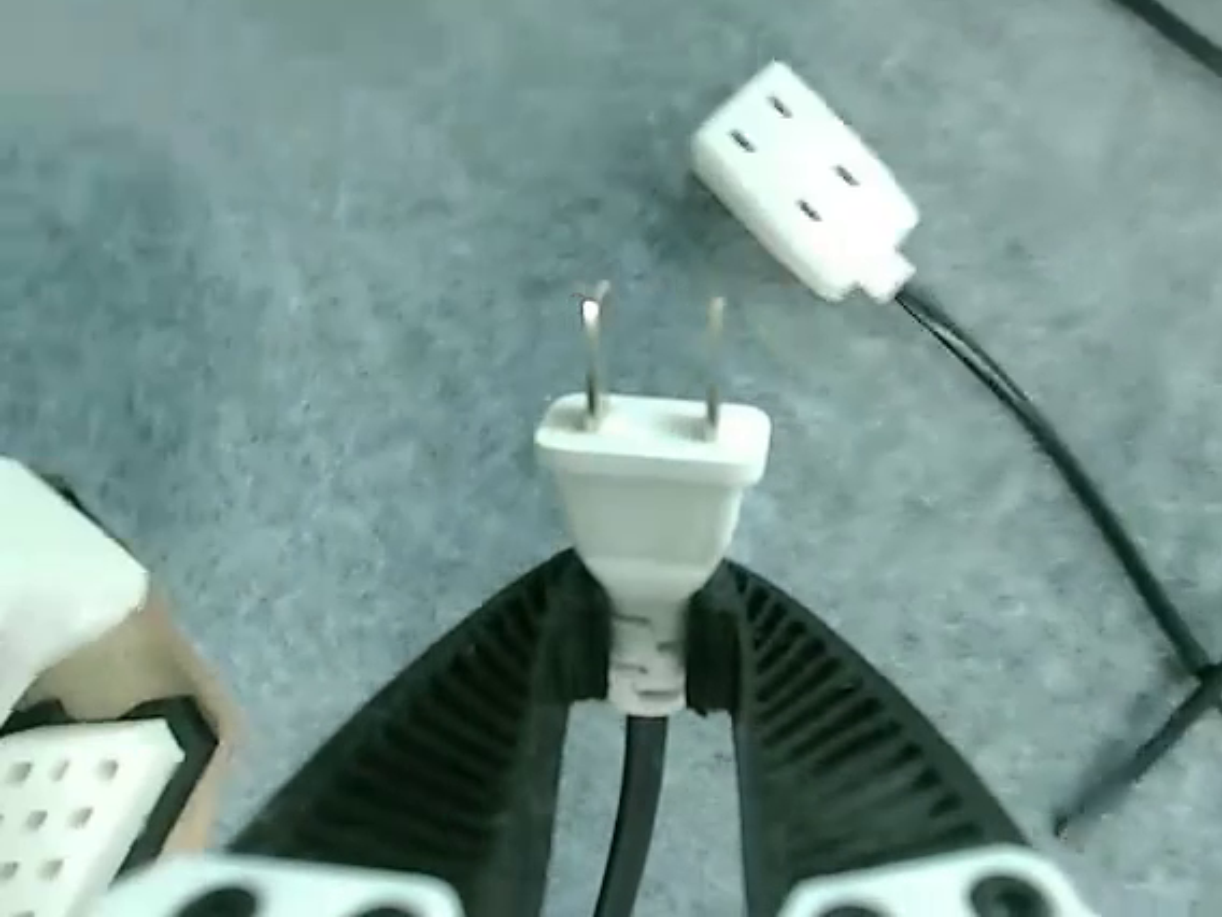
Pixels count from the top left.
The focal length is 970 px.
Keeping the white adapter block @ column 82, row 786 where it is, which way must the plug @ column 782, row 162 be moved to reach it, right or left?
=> left
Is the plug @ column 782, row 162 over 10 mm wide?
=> yes
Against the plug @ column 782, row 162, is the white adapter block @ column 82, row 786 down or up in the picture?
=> down
